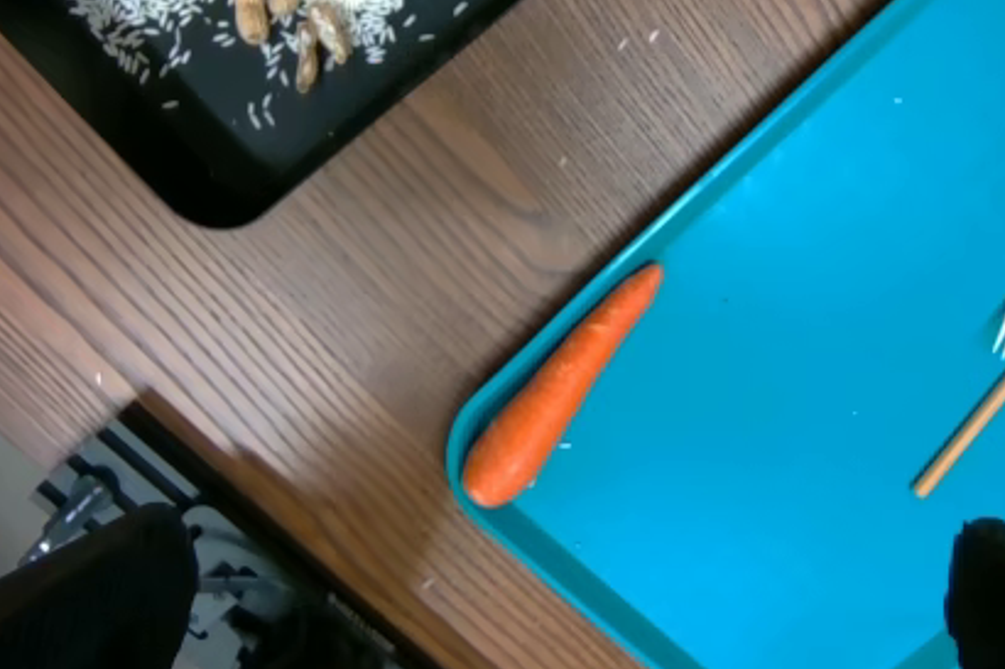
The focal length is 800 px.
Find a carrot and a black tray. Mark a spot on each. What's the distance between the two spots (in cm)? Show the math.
Carrot: pixel (508, 457), depth ≈ 35.9 cm
Black tray: pixel (219, 165), depth ≈ 34.1 cm
Gap in the image plane ≈ 17.9 cm
Depth gap = 35.9 - 34.1 = 1.8 cm
Total distance = sqrt(gap in the image plane^2 + depth gap^2) = sqrt(17.9^2 + 1.8^2) = 18.0 cm
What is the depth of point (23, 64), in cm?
32.5
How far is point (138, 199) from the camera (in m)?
0.34
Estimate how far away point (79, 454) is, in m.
0.36
